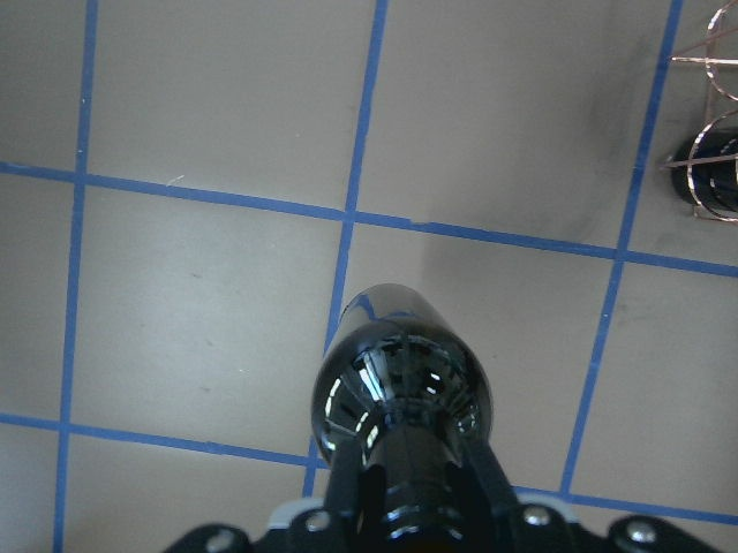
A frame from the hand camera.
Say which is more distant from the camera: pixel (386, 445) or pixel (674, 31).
Pixel (674, 31)
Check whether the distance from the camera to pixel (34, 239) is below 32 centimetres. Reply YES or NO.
NO
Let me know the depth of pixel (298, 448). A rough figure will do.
51 centimetres
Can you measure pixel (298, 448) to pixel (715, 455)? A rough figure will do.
40 centimetres
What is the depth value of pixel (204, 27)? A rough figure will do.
45 centimetres
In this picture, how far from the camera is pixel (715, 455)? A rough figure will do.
51 centimetres
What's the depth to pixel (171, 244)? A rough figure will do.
48 centimetres
